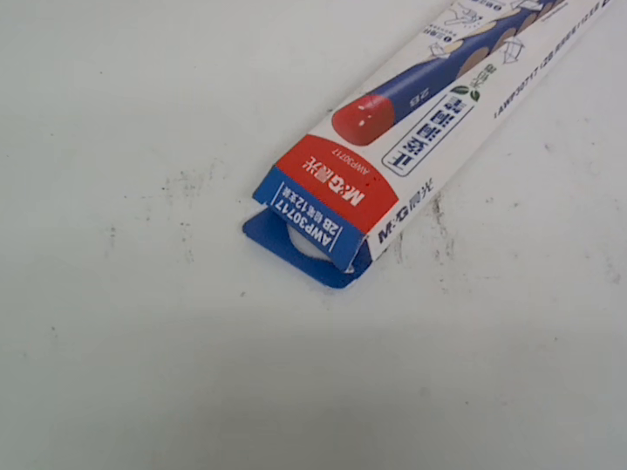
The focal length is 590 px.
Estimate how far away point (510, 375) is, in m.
0.178
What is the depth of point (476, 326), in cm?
18.7
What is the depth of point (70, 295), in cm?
21.5
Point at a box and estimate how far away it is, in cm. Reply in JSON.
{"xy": [375, 160], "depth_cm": 21.2}
